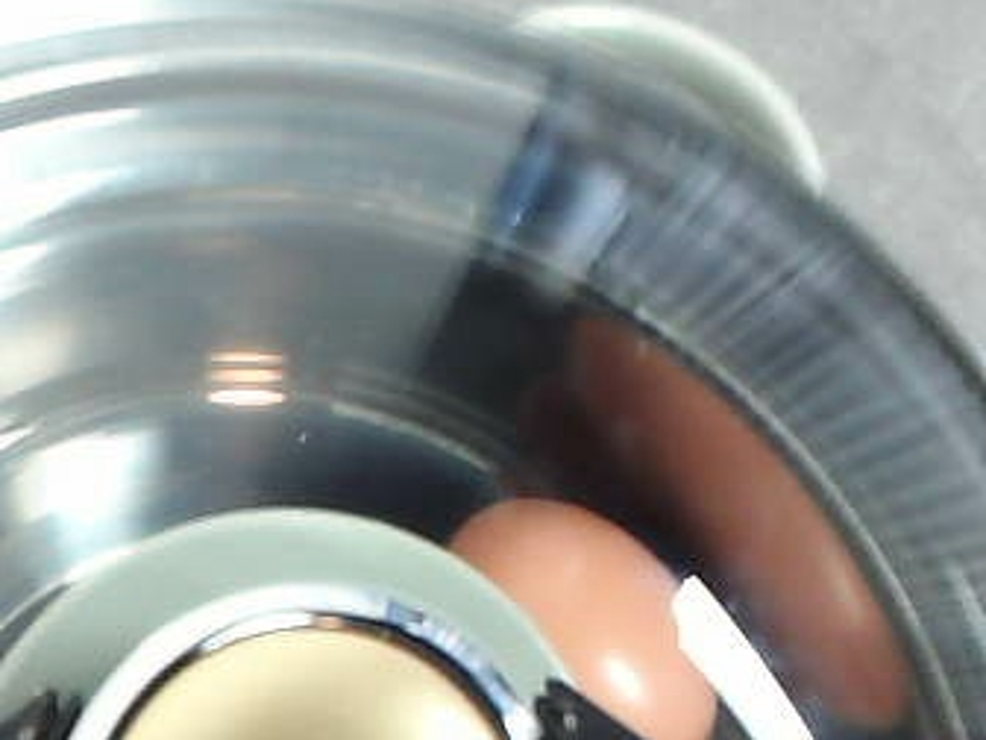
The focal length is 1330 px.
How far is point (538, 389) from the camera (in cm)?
23.0
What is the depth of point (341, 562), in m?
0.12
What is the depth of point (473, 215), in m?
0.21
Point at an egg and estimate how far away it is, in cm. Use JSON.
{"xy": [591, 585], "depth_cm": 23.5}
